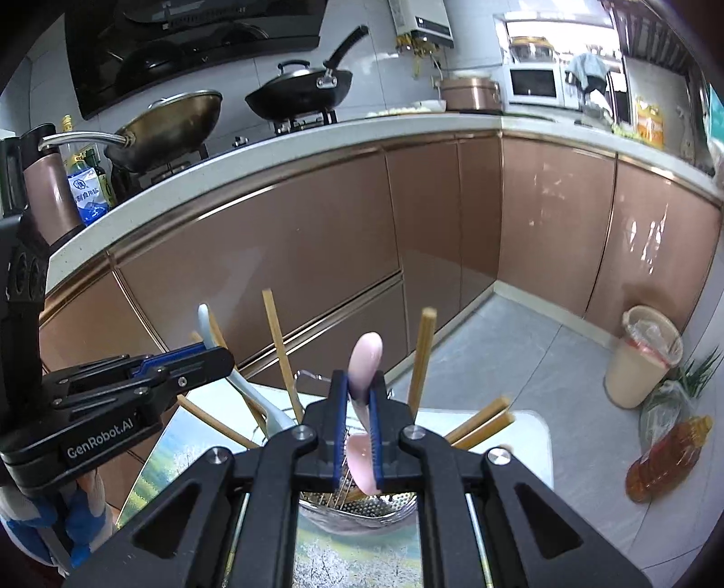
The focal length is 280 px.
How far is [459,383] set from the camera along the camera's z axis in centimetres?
87.2

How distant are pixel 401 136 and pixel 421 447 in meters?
0.625

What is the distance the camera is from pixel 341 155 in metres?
0.472

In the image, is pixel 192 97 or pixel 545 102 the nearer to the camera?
pixel 192 97

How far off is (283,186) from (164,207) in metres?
0.203

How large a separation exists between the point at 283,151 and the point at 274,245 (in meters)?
0.167

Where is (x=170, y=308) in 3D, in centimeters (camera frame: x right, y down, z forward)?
(-31.4, 0.6, 38.9)

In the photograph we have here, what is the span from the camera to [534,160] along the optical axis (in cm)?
72.2

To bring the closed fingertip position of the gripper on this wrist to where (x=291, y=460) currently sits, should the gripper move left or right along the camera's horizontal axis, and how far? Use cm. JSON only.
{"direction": "left", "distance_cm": 1.9}

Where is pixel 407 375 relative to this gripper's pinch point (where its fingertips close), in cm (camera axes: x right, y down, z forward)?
(16.8, 20.8, 80.7)

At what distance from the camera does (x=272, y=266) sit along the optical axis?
0.483 m

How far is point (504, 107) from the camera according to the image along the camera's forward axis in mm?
1035

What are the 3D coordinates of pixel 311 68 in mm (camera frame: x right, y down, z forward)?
(-115, -589, 499)

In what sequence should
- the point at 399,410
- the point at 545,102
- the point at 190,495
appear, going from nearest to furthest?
the point at 190,495, the point at 399,410, the point at 545,102

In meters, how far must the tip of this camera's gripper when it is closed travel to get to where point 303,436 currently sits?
0.057

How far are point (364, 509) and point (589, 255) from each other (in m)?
1.016

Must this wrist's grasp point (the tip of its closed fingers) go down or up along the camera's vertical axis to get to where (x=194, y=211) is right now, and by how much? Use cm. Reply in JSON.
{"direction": "up", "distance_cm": 18.0}

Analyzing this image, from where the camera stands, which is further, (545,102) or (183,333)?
(545,102)

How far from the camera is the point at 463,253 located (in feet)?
2.866

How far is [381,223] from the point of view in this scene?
0.604m

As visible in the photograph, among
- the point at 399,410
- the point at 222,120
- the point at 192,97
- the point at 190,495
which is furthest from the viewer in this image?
the point at 222,120

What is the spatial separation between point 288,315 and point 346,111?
3.068 feet

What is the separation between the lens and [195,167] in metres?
0.326

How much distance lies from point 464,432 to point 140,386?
0.166 m

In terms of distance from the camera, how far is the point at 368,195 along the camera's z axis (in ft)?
1.800

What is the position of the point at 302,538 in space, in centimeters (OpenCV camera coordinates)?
(-6.4, 26.6, 22.9)
